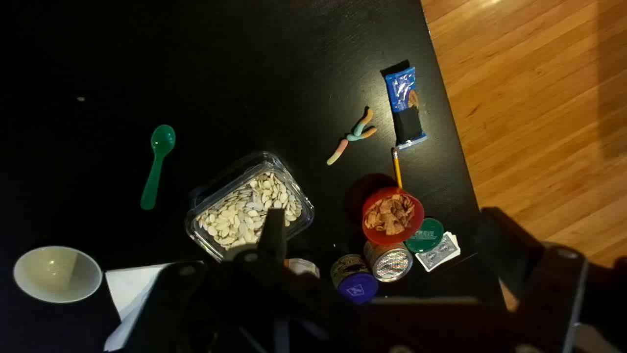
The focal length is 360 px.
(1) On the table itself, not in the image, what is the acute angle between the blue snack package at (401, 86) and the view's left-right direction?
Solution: 74°
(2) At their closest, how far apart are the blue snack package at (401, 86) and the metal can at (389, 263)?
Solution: 19 cm
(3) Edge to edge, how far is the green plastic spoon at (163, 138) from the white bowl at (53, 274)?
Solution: 10 cm
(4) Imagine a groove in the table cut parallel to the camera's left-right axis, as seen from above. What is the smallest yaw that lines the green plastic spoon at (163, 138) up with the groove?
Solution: 64°
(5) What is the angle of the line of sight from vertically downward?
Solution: 31°
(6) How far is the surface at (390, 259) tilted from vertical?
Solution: 87°
